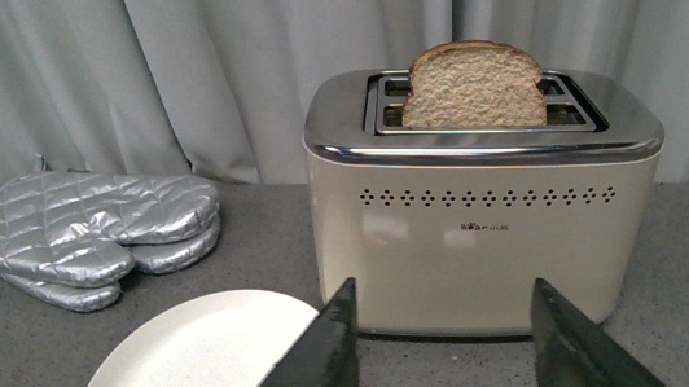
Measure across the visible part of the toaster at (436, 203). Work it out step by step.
Real size ≈ 23.1 cm
Edges: (311, 203), (645, 203)
Size in pixels = 645 − 311 = 334 px
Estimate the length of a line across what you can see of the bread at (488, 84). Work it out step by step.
Real size ≈ 8.5 cm
Edges: (411, 84), (536, 84)
Size in pixels = 536 − 411 = 125 px
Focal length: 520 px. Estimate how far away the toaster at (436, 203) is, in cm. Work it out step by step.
Depth = focal length × real size ÷ size in pixels = 520 × 23.1 ÷ 334 = 36.0 cm
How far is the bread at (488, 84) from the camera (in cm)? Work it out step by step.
Depth = focal length × real size ÷ size in pixels = 520 × 8.5 ÷ 125 = 35.4 cm
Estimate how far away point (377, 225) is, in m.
0.349
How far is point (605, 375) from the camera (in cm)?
7.2
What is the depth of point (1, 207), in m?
0.529
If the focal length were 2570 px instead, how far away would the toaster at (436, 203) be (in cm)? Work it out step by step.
Depth = focal length × real size ÷ size in pixels = 2570 × 23.1 ÷ 334 = 177.7 cm
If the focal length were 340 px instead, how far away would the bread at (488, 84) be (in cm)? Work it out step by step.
Depth = focal length × real size ÷ size in pixels = 340 × 8.5 ÷ 125 = 23.1 cm
